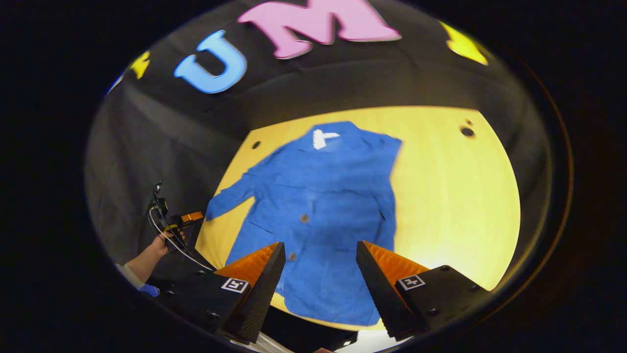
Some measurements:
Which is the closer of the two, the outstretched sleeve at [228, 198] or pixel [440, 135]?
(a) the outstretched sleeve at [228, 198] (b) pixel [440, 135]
b
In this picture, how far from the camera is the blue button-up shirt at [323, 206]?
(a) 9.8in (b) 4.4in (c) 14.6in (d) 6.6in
c
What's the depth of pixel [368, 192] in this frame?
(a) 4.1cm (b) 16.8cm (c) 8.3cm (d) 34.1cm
d
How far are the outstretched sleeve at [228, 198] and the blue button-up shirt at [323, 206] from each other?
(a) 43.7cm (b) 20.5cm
a
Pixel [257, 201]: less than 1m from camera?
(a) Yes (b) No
a
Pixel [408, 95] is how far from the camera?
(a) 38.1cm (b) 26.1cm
a
